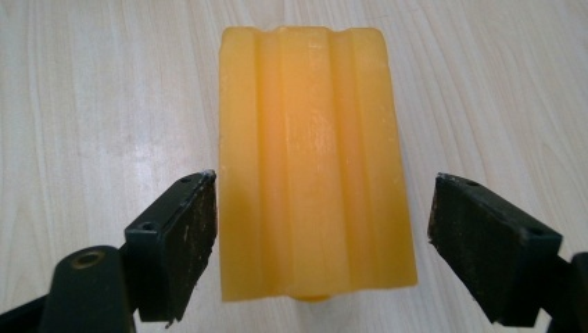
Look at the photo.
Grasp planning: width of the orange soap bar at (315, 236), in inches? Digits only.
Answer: 2.8
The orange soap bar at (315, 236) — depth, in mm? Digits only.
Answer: 109
